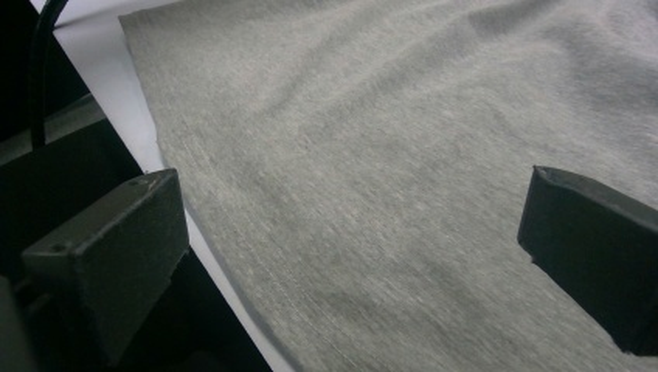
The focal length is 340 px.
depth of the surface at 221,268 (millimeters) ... 140
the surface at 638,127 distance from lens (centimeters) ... 15.6
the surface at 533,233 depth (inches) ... 3.4
